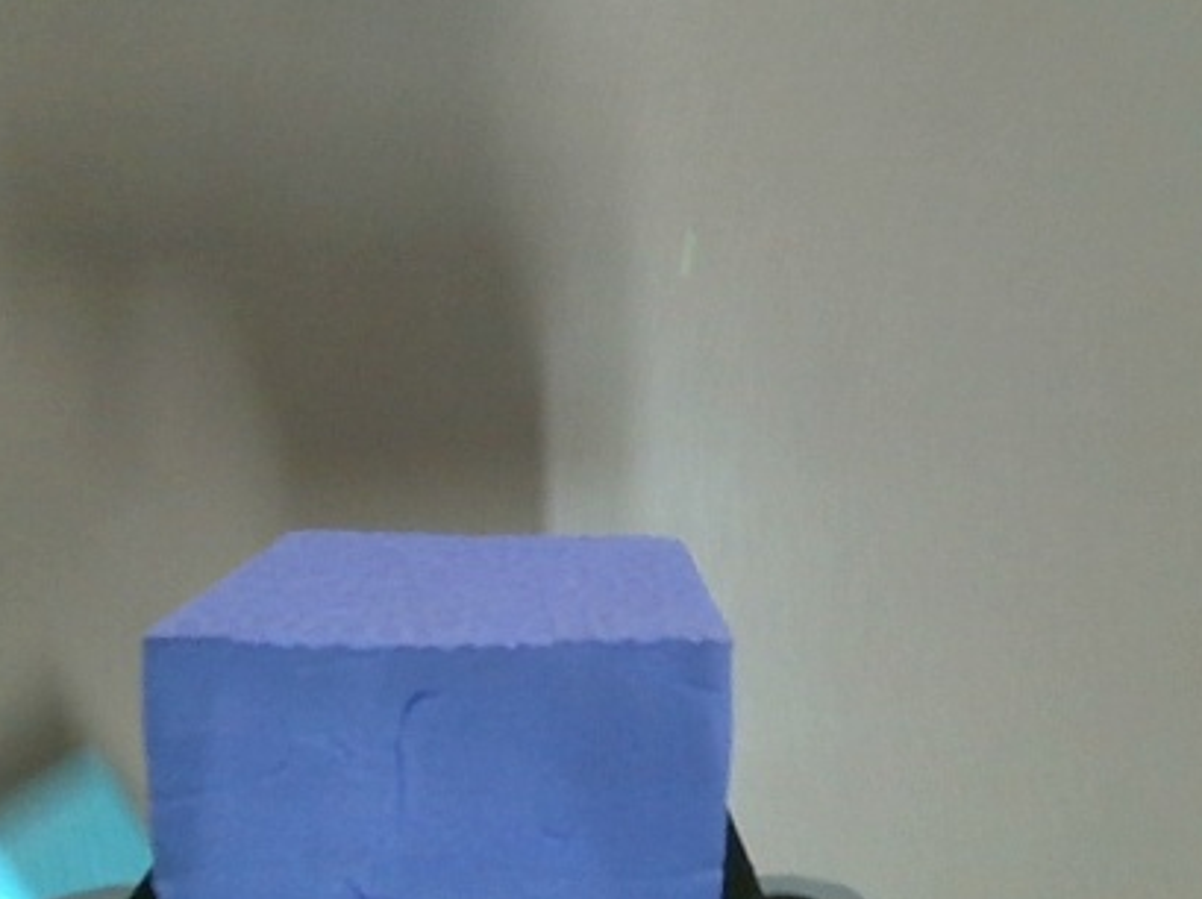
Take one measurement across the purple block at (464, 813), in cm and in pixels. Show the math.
Physical size ≈ 5.7 cm
Opposite edges: (154, 813), (724, 813)
Size in the image = 724 − 154 = 570 px
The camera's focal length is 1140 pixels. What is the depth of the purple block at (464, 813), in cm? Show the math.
Distance from the camera = focal length × physical size ÷ size in the image = 1140 × 5.7 ÷ 570 = 11.4 cm
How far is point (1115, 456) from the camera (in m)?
0.29
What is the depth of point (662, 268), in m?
0.28
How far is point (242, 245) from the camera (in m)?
0.28
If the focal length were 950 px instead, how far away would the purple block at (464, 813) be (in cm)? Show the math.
Distance from the camera = focal length × physical size ÷ size in the image = 950 × 5.7 ÷ 570 = 9.5 cm
